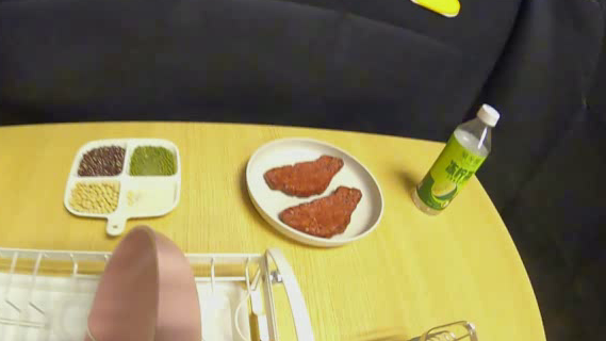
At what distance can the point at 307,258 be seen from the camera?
0.420 metres

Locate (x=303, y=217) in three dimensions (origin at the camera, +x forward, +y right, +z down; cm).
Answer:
(44.9, 0.1, 6.9)

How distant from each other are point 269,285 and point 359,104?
561 millimetres

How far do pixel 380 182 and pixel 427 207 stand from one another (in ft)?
0.302

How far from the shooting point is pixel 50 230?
327 millimetres

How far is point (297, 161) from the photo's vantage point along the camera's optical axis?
539 millimetres

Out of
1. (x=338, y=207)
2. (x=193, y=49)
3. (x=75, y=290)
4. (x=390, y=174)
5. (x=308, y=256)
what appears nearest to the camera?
(x=75, y=290)

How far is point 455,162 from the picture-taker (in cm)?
48.9

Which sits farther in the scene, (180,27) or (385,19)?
(385,19)

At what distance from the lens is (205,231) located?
1.322 feet

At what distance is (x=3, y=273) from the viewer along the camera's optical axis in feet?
0.835

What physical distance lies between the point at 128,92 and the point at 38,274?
393 millimetres

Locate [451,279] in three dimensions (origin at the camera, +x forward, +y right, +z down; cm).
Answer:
(46.5, 23.3, 16.7)

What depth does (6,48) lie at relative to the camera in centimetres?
38.4

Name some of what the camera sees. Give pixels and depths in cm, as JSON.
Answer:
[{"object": "green bottle", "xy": [454, 166], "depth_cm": 49.3}, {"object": "yellow table", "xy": [427, 283], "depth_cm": 44.6}]

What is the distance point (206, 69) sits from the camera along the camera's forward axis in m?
0.570

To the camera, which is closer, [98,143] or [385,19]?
[98,143]

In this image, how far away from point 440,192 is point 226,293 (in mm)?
371
